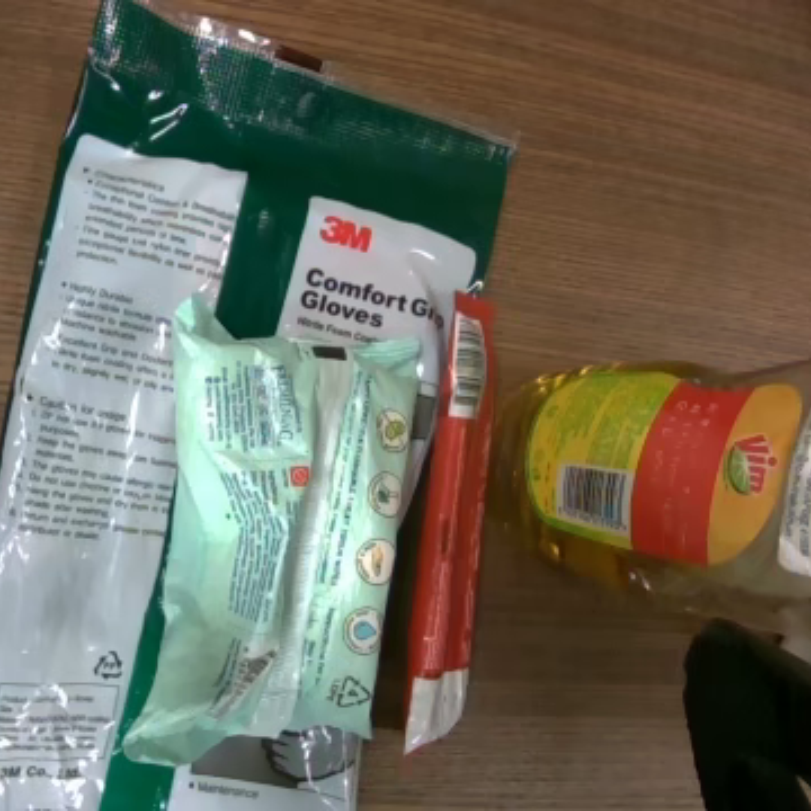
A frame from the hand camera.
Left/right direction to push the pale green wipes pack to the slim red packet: right.
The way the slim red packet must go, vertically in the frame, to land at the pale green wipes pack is up.
